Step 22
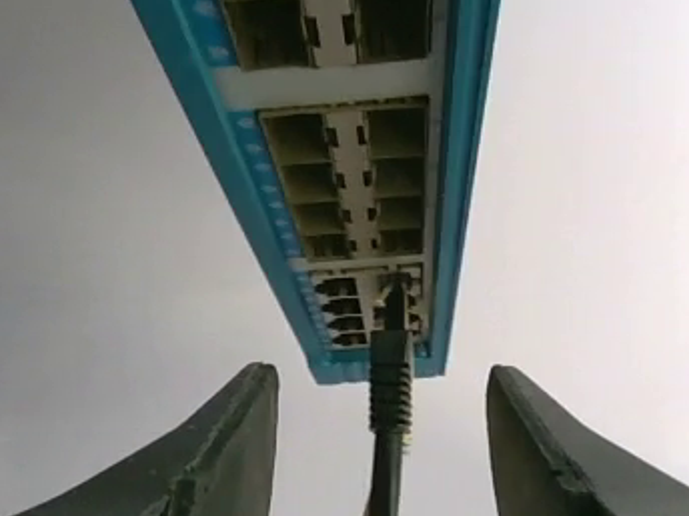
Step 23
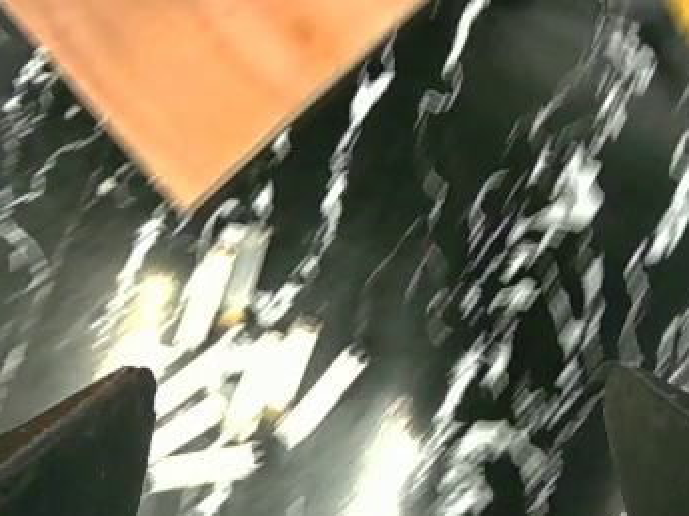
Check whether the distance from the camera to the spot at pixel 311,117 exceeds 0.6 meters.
No
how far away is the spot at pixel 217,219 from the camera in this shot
0.440 meters
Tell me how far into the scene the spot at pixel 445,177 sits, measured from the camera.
0.426 meters
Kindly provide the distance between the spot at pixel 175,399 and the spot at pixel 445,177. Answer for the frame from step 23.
0.189 meters
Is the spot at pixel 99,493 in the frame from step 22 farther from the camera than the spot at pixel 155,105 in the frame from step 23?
No
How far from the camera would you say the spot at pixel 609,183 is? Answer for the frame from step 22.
0.419 meters
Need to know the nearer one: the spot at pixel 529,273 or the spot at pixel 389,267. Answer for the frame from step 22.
The spot at pixel 389,267
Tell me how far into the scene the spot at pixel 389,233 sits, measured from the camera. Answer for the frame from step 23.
0.427 meters
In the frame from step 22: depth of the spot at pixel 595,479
0.087 meters
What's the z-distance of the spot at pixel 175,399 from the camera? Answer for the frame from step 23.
0.425 meters
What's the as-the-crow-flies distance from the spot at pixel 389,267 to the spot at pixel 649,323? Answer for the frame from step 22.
0.307 meters
